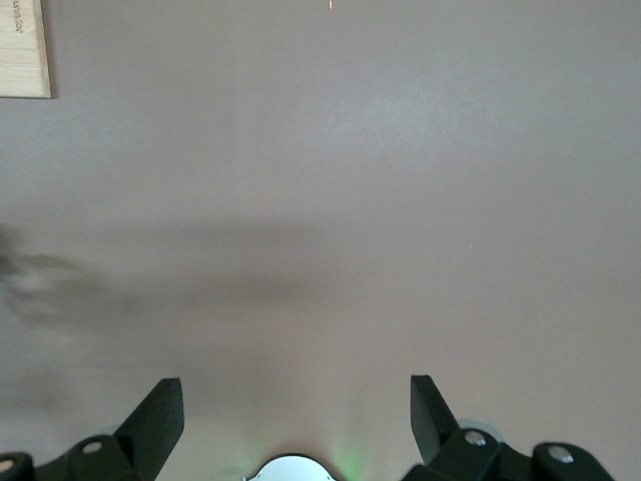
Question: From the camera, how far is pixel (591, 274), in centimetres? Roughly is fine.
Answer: 61

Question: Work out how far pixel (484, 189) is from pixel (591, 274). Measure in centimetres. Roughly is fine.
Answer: 23

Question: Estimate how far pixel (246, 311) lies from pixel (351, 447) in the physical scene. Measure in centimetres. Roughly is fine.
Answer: 31

